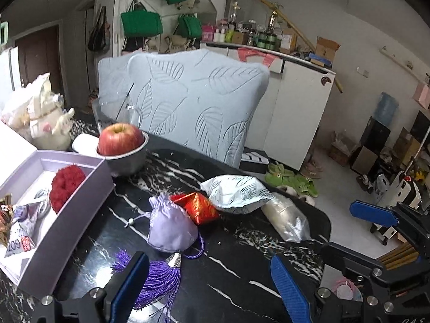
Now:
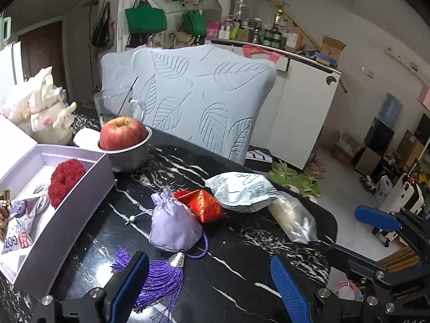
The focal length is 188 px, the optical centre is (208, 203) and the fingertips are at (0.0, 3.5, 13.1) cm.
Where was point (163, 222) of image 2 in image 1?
[160, 225]
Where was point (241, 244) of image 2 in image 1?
[235, 244]
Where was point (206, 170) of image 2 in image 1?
[202, 173]
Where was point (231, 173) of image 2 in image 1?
[225, 176]
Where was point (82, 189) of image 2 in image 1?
[83, 194]
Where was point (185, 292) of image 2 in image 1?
[182, 291]
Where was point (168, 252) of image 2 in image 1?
[166, 252]
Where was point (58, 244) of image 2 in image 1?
[60, 247]
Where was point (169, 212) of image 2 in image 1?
[166, 215]
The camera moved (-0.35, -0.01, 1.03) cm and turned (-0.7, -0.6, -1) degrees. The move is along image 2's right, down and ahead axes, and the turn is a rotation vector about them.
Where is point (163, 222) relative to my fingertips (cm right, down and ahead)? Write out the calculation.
In image 1: (160, 225)
Lens distortion: small
Corrected for the turn = (160, 225) rotated by (0.7, 0.6, 1) degrees = (162, 222)
Shift in x = 162 − 163 = -1 px, too small to triangulate
Estimated depth ≈ 19.4 cm
Right of the camera = (x − centre x) × depth ÷ focal length = (163 − 208) × 19.4 ÷ 188 = -4.6 cm
Down from the camera = (y − centre y) × depth ÷ focal length = (222 − 203) × 19.4 ÷ 188 = 2.0 cm
Offset = (right, down, depth) − fingertips = (-4.6, 2.0, 19.4) − (0.0, 3.5, 13.1) = (-4.6, -1.5, 6.3) cm
Between the fingers? no
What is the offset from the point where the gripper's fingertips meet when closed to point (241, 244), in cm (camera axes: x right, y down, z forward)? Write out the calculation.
In image 1: (235, 244)
Lens distortion: small
Corrected for the turn = (235, 244) rotated by (0.7, 0.6, 1) degrees = (236, 242)
Shift in x = 236 − 241 = -5 px, too small to triangulate
Estimated depth ≈ 22.8 cm
Right of the camera ≈ 4.1 cm
Down from the camera ≈ 5.1 cm
Offset = (right, down, depth) − fingertips = (4.1, 5.1, 22.8) − (0.0, 3.5, 13.1) = (4.1, 1.6, 9.7) cm
Between the fingers? no
